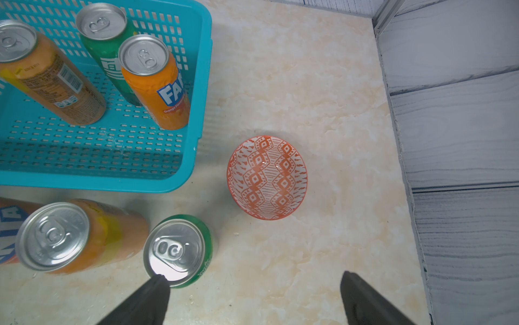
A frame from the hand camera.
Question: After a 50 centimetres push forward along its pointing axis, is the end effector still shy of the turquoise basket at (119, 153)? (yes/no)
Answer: No.

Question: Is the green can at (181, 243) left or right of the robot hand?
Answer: left

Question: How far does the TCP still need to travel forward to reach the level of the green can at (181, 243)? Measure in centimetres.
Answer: 6.1

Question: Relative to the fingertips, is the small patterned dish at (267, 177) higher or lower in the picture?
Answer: Higher.

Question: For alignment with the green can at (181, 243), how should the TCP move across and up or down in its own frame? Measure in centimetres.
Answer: 7.1 left, 4.2 down

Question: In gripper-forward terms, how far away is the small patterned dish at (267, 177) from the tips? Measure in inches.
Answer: 8.0

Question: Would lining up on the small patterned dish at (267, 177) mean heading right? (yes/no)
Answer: Yes.

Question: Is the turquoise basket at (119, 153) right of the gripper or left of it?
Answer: left

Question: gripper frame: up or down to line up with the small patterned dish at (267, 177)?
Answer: down

